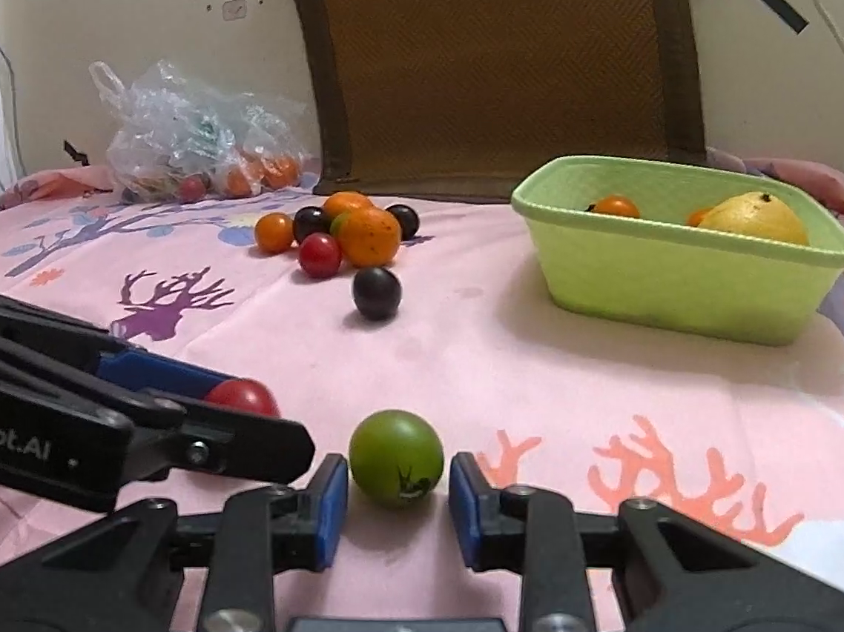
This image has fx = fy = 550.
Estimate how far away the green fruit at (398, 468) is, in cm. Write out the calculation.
Real size ≈ 2.7 cm
Endpoints: (386, 409), (406, 506)
Size in the image = √((406 − 386)² + (506 − 409)²) = 99 px
Depth = focal length × real size ÷ size in the image = 550 × 2.7 ÷ 99 = 15.0 cm
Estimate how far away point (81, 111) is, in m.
0.71
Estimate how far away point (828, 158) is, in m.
0.39
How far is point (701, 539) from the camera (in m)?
0.07
